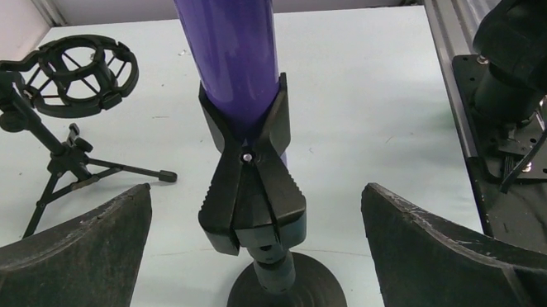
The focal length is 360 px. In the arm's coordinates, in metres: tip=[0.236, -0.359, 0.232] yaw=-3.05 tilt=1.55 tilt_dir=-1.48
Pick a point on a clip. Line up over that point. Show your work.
Clip: pixel (250, 196)
Where the gripper would land: (256, 192)
Error right in the image ≈ 0.001 m
Error up in the image ≈ -0.010 m
Image right, in the arm's axes = (cos(yaw), sin(yaw)) = (cos(-3.05), sin(-3.05)) = (-0.996, -0.091)
Image up, in the arm's axes = (-sin(yaw), cos(yaw)) = (0.091, -0.996)
Move = error right × image right + error up × image up = 0.001 × (-0.996, -0.091) + (-0.010) × (0.091, -0.996) = (-0.002, 0.010) m
Target = tip + move = (0.236, -0.359) + (-0.002, 0.010) = (0.234, -0.349) m
Distance to move = √((-0.002)² + 0.010²) = 0.010 m
Already lined up (within 0.02 m)? 0.010 < 0.02, so yes
